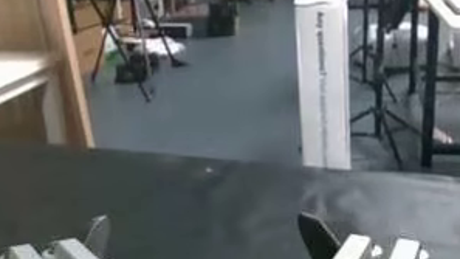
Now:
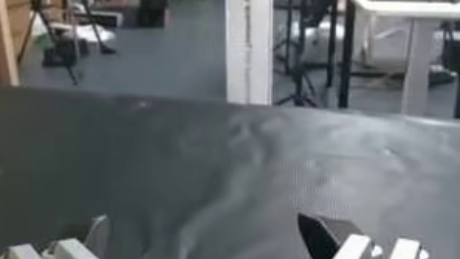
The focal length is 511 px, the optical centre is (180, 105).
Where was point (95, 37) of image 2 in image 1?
[165, 51]
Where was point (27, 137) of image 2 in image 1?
[91, 216]
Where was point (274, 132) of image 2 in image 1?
[353, 208]
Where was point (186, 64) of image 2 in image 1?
[259, 74]
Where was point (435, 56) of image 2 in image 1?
out of view
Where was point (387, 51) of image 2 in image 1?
out of view
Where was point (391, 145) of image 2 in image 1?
out of view
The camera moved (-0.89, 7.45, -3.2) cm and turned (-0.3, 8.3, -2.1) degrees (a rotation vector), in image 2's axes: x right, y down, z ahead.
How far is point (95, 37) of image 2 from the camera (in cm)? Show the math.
Match in image 1: (165, 51)
Lens distortion: small
Corrected for the turn = (165, 51) rotated by (0.3, -8.3, 2.1) degrees = (92, 46)
Parallax in y = 46 − 37 = 9 px, too small to triangulate
Depth ≈ 444.8 cm
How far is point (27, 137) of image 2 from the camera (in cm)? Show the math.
Match in image 1: (91, 216)
Lens distortion: small
Corrected for the turn = (91, 216) rotated by (0.3, -8.3, 2.1) degrees = (8, 212)
Parallax in y = 212 − 137 = 75 px
Pixels from centre = 212 − 105 = 107 px
Depth = (focal length × move down − pixels from centre × move ahead) / parallax = (511 × 7.45 − 107 × (-3.2)) / 75 = (3806.95 − (-342.4)) / 75 = 4149.35 / 75 = 55.3 cm
